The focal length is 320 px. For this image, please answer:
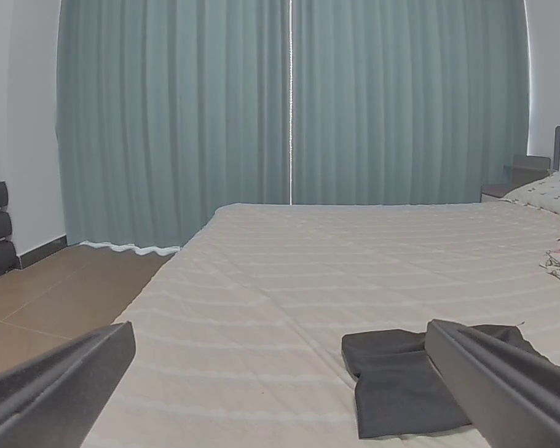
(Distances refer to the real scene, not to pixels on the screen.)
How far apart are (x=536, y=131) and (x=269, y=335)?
2269mm

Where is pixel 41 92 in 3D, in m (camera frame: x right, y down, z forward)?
(-1.591, -0.815, 1.678)

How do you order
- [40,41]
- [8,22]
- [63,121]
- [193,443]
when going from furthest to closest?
[63,121]
[40,41]
[8,22]
[193,443]

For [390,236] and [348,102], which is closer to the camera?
[390,236]

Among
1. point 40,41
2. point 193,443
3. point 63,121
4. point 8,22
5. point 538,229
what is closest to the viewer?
point 193,443

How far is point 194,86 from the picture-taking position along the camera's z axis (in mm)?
1832

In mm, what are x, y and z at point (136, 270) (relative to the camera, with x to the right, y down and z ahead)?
(-882, 304, 1891)

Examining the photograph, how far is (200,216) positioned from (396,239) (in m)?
1.36

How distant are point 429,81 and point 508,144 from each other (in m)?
0.75

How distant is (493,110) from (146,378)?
2356mm

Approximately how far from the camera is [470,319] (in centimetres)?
58.5

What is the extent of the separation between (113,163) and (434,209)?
2015 millimetres

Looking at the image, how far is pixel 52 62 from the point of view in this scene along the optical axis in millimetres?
1714

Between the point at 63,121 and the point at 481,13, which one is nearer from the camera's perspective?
the point at 481,13

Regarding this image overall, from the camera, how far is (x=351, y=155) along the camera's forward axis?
6.317ft

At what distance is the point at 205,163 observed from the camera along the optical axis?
1.98 m

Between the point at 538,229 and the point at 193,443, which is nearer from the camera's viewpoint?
the point at 193,443

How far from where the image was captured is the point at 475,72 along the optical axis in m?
1.75

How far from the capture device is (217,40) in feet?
5.72

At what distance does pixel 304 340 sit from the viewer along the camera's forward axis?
0.56 m

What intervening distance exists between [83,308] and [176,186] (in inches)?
37.96

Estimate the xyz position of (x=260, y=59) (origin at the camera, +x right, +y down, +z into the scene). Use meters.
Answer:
(-0.116, -0.992, 1.772)

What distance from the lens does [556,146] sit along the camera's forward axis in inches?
61.25
